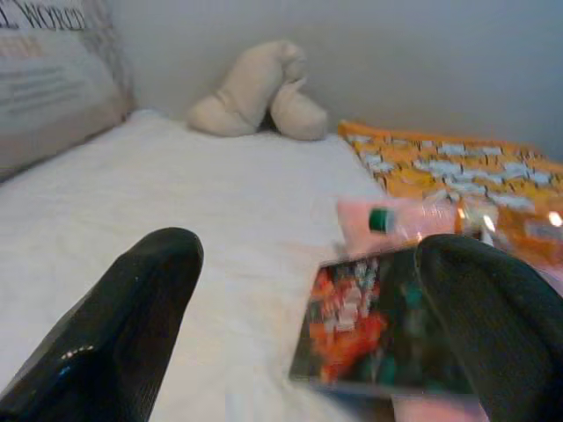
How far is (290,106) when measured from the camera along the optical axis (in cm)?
111.7

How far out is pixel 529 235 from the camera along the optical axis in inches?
11.45

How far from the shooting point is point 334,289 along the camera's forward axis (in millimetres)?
395

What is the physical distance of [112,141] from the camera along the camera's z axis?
94.9 cm

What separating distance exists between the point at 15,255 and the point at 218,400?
14.27 inches

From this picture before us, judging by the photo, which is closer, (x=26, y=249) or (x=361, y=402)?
(x=361, y=402)

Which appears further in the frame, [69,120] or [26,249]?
[69,120]

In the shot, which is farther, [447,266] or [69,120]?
[69,120]

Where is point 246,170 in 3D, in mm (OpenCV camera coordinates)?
(-84, -97, 860)

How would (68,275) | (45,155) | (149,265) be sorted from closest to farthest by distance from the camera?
(149,265)
(68,275)
(45,155)

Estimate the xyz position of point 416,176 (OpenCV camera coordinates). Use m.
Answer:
(0.345, -0.090, 0.915)

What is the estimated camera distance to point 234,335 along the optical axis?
39.9 cm

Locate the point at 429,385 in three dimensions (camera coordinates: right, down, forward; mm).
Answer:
(104, 122, 249)

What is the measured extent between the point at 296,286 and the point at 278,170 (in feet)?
1.46

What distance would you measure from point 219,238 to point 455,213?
364 mm

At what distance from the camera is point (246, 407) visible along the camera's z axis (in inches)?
12.88

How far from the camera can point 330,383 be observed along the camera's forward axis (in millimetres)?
319

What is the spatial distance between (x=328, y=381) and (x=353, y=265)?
0.13 metres

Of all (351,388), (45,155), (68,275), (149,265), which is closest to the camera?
(149,265)

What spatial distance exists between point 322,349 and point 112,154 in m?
0.75

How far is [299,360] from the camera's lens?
366mm

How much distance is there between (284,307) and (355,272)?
110 mm

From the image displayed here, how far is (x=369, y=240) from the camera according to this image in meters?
0.43
